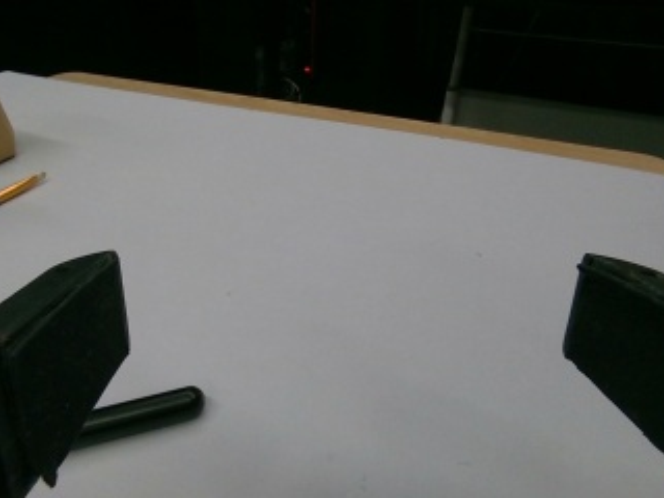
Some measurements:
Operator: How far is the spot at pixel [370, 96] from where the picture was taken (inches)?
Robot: It's 64.5 inches away.
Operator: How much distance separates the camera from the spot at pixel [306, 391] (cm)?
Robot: 18.5 centimeters from the camera.
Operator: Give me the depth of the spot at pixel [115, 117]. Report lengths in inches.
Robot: Estimated at 17.9 inches.
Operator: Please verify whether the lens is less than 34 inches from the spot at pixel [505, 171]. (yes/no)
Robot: Yes
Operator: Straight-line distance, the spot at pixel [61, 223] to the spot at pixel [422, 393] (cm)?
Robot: About 24.9 centimeters.
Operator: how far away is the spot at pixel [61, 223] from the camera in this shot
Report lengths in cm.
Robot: About 28.6 centimeters from the camera.
